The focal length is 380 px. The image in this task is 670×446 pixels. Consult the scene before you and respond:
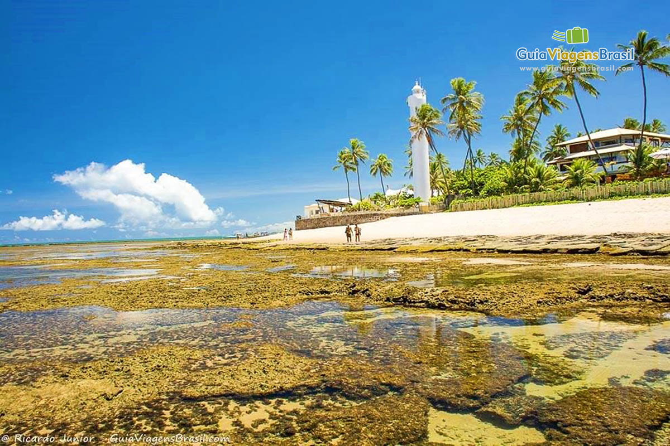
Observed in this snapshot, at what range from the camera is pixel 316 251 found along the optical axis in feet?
85.6

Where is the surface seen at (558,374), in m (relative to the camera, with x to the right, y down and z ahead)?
(2.31, 1.57, 3.93)

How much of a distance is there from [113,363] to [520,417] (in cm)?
464

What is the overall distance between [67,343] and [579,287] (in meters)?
9.63

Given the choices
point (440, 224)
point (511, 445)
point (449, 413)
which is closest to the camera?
point (511, 445)

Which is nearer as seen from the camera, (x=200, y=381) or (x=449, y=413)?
(x=449, y=413)

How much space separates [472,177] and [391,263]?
117 ft

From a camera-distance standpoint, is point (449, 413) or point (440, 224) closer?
point (449, 413)

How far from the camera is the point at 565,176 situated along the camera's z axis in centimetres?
4562

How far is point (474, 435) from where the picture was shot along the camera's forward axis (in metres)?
2.91

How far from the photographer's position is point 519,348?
4.76 metres

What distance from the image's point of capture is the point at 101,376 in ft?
14.3

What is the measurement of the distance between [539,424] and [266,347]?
340cm

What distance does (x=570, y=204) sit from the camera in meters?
29.8

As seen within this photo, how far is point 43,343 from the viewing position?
5887 millimetres

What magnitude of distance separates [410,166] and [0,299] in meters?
70.9

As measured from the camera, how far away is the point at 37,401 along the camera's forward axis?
149 inches

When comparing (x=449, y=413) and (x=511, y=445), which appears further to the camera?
(x=449, y=413)

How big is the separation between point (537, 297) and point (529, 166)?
1560 inches

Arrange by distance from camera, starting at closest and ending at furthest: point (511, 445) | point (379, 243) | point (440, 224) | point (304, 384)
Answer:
point (511, 445)
point (304, 384)
point (379, 243)
point (440, 224)

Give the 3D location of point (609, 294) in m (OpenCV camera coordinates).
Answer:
(5.29, 1.38, 7.30)

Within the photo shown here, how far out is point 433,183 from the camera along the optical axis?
222ft

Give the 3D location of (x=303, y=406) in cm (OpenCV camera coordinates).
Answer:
(-29, 168, 346)
